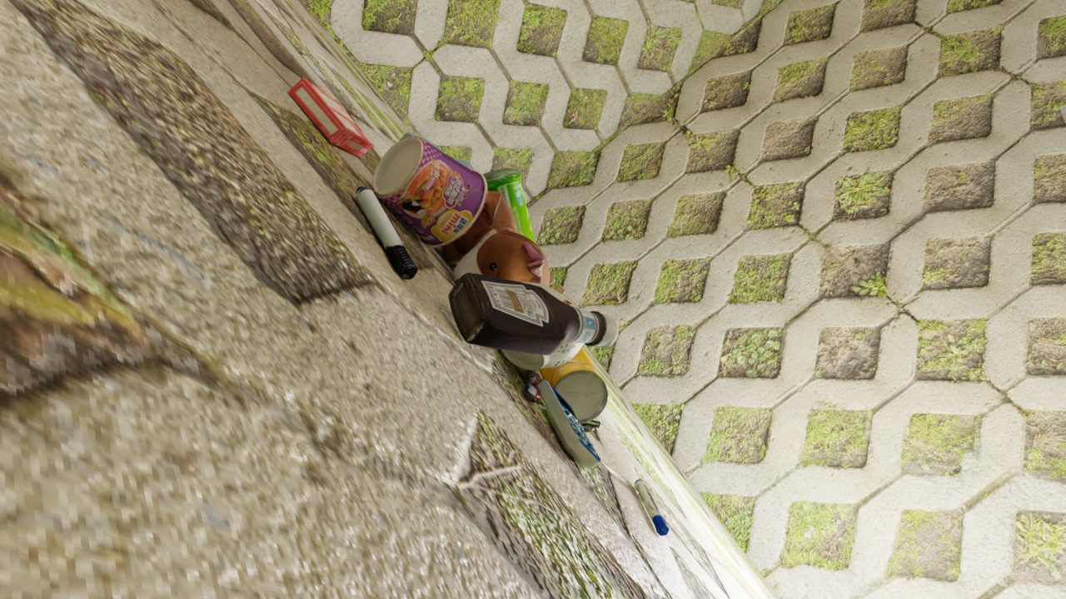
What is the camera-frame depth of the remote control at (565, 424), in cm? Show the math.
Opposite edges: (542, 380), (590, 467)
Physical size parallel to the image plane ≈ 10.8 cm
Size in the image = √((590 - 542)² + (467 - 380)²) = 99 px
Focal length ≈ 760 px
Depth = focal length × physical size / size in the image = 760 × 10.8 / 99 = 82.9 cm
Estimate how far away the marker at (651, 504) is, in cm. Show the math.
Opposite edges: (636, 479), (665, 535)
Physical size parallel to the image plane ≈ 8.4 cm
Size in the image = √((665 - 636)² + (535 - 479)²) = 63 px
Depth = focal length × physical size / size in the image = 760 × 8.4 / 63 = 101.3 cm
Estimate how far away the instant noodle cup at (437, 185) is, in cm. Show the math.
Opposite edges: (378, 163), (474, 222)
Physical size parallel to the image plane ≈ 13.2 cm
Size in the image = √((474 - 378)² + (222 - 163)²) = 113 px
Depth = focal length × physical size / size in the image = 760 × 13.2 / 113 = 88.8 cm
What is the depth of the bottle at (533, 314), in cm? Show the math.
Opposite edges: (449, 305), (617, 333)
Physical size parallel to the image plane ≈ 17.3 cm
Size in the image = √((617 - 449)² + (333 - 305)²) = 170 px
Depth = focal length × physical size / size in the image = 760 × 17.3 / 170 = 77.3 cm
